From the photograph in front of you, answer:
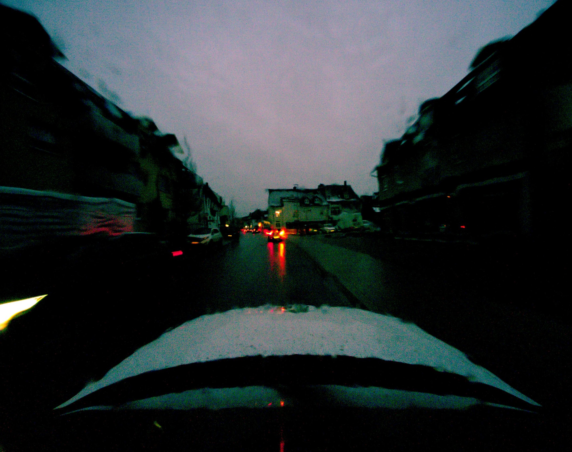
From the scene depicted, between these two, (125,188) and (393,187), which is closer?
(125,188)

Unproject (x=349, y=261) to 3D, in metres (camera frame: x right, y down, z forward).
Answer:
(2.35, 1.45, 8.43)

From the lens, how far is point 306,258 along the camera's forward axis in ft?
33.3

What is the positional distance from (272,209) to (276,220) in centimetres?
298

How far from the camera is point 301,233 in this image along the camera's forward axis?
34698mm

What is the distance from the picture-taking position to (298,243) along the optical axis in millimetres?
17756

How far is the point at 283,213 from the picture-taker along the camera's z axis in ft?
182

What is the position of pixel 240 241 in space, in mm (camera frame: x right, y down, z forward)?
(-7494, 2540, 32270)

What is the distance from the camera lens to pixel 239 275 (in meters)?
7.10

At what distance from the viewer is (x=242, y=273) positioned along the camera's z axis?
711cm

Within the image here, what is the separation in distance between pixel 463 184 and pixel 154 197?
70.5 feet

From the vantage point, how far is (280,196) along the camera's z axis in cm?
5815

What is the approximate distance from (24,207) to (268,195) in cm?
5442

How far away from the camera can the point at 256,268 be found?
804cm

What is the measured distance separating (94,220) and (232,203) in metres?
33.8

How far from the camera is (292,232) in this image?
130 ft

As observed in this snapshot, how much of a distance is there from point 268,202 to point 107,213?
5673 centimetres

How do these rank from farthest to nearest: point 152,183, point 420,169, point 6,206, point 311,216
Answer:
point 311,216
point 152,183
point 420,169
point 6,206

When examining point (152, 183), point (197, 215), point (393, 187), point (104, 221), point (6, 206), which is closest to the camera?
point (6, 206)

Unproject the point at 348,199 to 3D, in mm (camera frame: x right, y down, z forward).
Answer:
(16666, -6991, 60674)

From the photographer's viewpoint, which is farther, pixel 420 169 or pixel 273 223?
pixel 273 223

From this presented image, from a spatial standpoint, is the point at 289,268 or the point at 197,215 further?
the point at 197,215

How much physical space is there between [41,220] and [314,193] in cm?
5757
